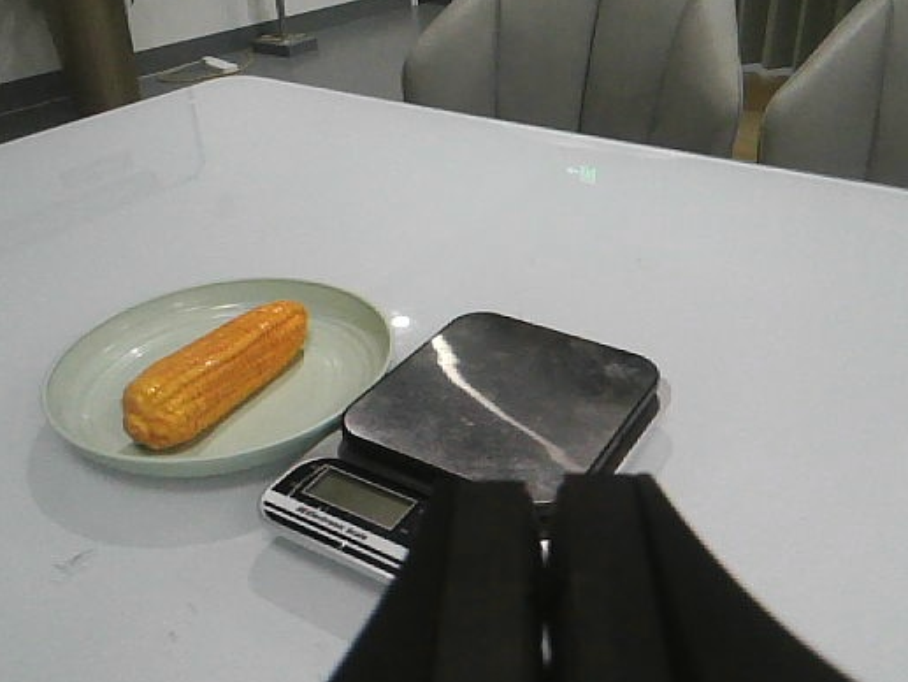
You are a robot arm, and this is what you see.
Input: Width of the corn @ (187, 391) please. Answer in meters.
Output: Just about 0.044 meters.
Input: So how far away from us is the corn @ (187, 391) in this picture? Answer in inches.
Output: Maybe 18.4 inches.
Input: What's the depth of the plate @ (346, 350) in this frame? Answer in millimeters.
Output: 557 millimeters.
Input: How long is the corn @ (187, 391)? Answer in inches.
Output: 5.0 inches or so.
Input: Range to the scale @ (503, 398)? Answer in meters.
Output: Roughly 0.465 meters.
